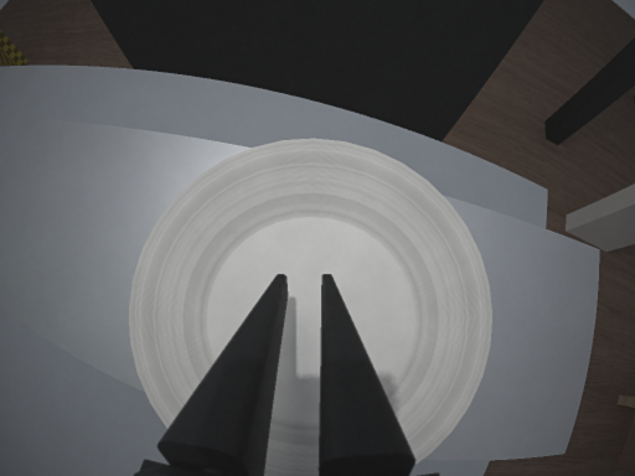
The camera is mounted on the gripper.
[request] Find the distance between the plate at pixel (305, 234) and the camera. (Unit: centimetres) Number only.
[reply] 23.3
[request] Distance from camera: which is greater, the point at (576, 321) or the point at (568, 229)?
[reply] point at (568, 229)
[request] What's the depth of the point at (71, 171) in this frame? (Unit: centimetres) Number only.
[reply] 24.4
[request] Judging by depth only, is the point at (269, 251) nearer to the viewer than the point at (594, 196)?
[reply] yep
[request] Compute the depth of the point at (402, 114) in camera coordinates. (Unit: centimetres) Number only.
[reply] 72.3
